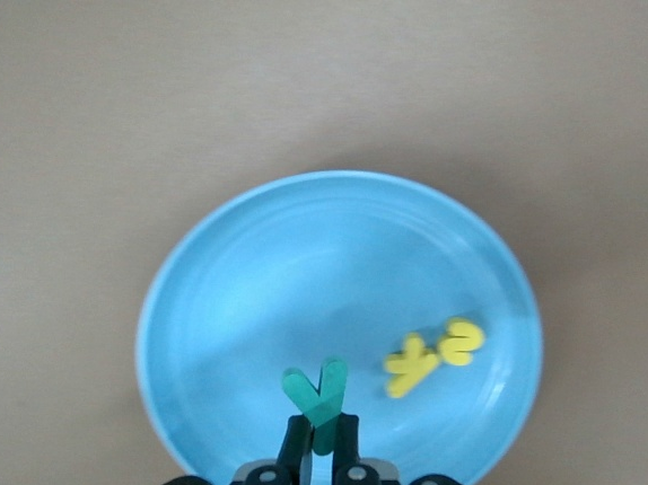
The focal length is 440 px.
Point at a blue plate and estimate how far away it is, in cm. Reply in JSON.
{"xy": [315, 267], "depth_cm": 22.0}
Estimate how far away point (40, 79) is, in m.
0.20
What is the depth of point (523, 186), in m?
0.22
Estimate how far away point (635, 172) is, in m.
0.22
